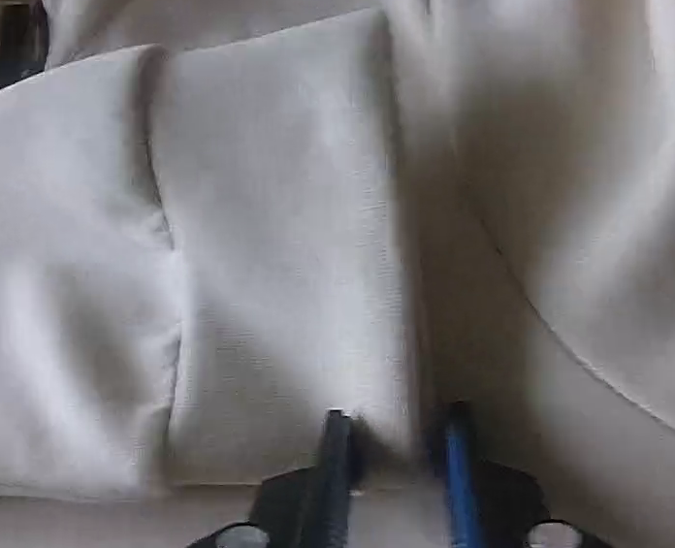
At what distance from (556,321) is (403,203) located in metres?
0.043

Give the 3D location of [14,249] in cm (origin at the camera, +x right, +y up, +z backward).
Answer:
(-9.8, 0.8, -16.1)

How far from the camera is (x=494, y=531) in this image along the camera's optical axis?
79mm

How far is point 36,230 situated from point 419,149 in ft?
0.369

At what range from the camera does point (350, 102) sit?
0.475 feet

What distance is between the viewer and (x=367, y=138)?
13.9cm

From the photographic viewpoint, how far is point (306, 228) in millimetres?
138

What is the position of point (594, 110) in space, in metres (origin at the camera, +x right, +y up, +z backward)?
(0.060, 0.040, -0.129)

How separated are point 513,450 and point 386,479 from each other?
2.7 centimetres

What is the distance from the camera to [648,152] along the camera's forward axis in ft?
0.380

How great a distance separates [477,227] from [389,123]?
33mm

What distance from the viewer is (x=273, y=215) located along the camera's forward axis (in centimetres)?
14.2

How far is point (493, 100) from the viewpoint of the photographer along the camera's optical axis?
149 millimetres

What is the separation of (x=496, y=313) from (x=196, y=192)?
8.0 cm

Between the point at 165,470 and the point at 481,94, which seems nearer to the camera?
the point at 165,470

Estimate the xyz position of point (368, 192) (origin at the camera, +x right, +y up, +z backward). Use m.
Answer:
(0.007, 0.018, -0.134)

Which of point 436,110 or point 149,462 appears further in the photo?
point 436,110

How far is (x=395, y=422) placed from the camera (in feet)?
0.378

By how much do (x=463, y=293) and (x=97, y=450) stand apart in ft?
0.313

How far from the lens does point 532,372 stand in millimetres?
121
